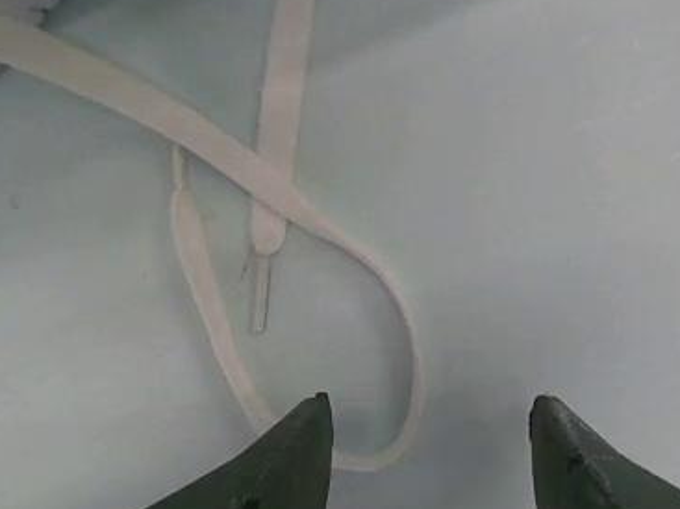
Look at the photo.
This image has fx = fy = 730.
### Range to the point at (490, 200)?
approximately 15.2cm

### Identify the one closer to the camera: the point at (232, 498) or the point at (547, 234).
the point at (232, 498)

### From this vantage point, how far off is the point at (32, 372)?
approximately 18.3cm

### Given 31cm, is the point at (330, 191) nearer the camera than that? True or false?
true

